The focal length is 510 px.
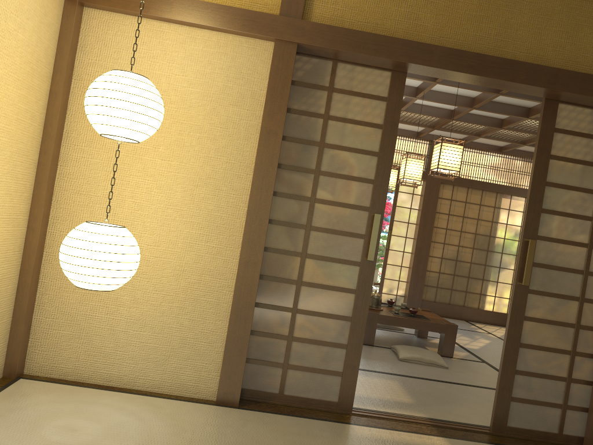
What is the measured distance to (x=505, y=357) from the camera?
338cm

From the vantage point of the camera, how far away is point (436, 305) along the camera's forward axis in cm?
864

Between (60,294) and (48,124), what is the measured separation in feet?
3.31

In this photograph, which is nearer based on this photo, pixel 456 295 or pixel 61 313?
pixel 61 313

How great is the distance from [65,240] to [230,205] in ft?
3.45

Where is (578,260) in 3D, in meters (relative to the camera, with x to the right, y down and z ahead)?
(1.88, 0.25, 3.42)

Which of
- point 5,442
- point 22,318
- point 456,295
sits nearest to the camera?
point 5,442

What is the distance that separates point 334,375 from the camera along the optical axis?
10.9 feet

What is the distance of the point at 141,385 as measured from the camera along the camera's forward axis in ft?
10.2

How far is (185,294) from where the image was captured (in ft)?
10.3

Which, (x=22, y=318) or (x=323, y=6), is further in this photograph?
(x=323, y=6)

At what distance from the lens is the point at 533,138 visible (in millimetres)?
7538

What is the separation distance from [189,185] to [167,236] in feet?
1.09

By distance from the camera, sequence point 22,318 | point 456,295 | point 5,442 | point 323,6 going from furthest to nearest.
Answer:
point 456,295 → point 323,6 → point 22,318 → point 5,442

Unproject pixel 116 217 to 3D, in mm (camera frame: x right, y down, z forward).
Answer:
(-1086, -30, 3102)

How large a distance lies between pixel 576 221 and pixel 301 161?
6.15 feet

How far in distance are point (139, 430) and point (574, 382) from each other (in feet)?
9.08

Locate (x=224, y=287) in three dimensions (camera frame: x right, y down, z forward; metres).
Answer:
(-0.44, 0.40, 3.15)

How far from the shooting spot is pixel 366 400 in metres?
3.59

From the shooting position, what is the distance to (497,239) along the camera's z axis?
875 cm

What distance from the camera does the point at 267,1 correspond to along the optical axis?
3.15 metres

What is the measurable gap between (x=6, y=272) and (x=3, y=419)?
0.79 m

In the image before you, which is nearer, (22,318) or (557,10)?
(22,318)
